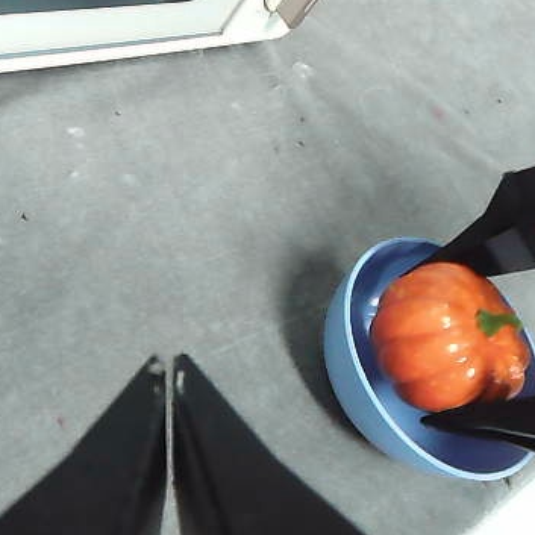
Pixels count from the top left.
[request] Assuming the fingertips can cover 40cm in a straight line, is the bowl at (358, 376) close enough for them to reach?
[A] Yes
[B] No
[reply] A
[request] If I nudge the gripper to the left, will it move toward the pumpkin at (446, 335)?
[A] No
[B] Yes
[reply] A
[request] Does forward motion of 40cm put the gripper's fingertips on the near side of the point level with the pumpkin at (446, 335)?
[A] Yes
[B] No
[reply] B
